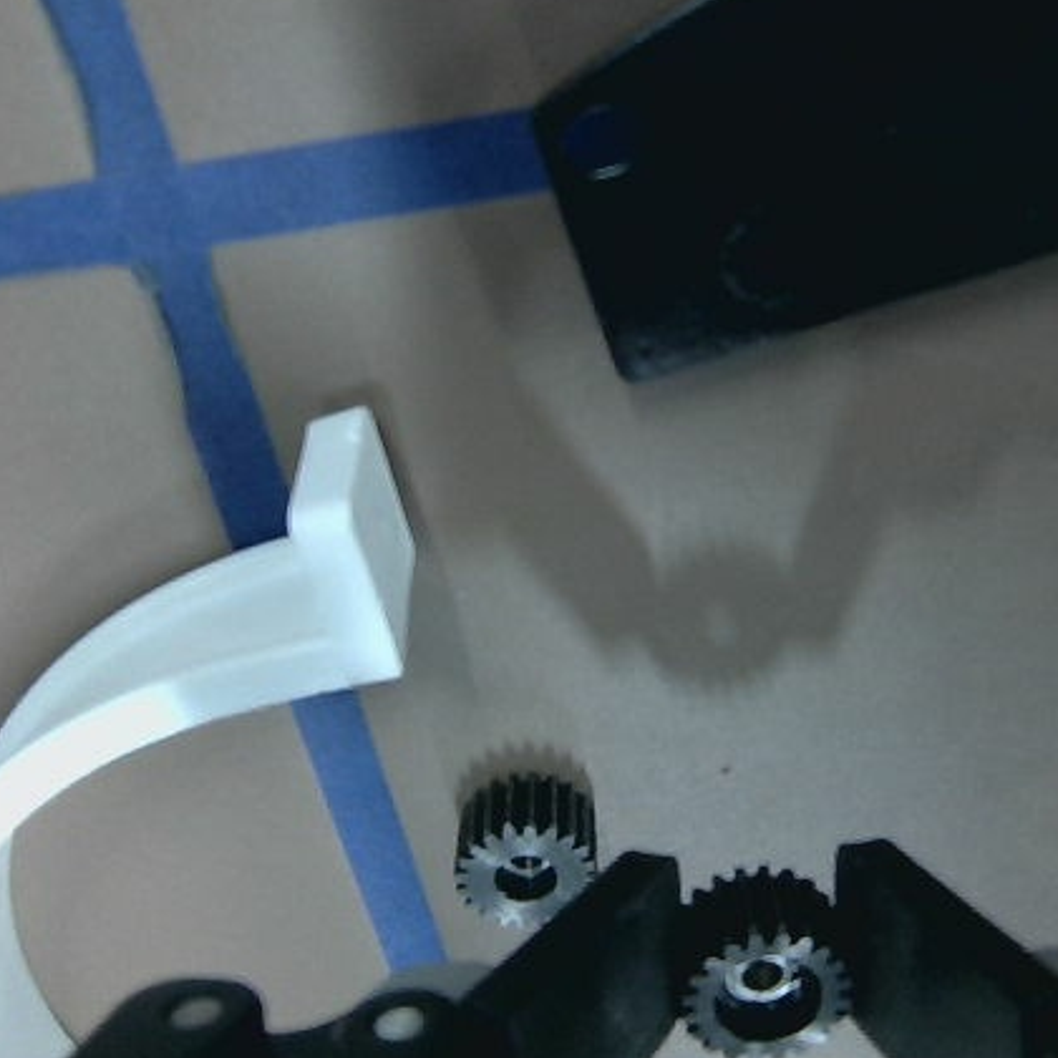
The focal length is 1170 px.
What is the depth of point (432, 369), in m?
0.149
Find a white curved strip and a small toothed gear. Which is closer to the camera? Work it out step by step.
White curved strip: pixel (288, 618), depth: about 14.4 cm
Small toothed gear: pixel (530, 850), depth: about 17.3 cm
Comparison: 14.4 < 17.3
Closer: white curved strip
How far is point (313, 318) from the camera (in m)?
0.145
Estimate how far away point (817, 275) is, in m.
0.136
